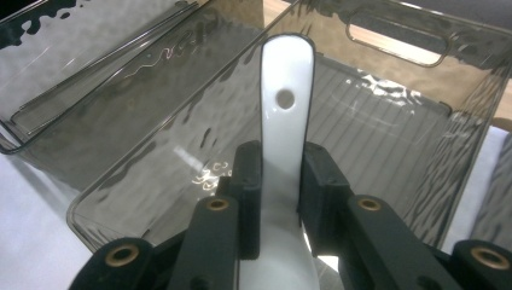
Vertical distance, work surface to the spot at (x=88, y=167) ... 0.03 metres
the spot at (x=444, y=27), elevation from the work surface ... 0.07 metres
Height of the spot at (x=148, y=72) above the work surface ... 0.06 metres
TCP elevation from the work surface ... 0.10 metres
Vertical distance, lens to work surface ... 0.20 metres
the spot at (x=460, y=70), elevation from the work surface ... 0.04 metres
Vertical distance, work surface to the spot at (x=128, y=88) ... 0.06 metres
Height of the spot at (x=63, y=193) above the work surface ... 0.00 metres
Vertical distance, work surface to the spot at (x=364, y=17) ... 0.06 metres
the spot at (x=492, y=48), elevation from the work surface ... 0.06 metres
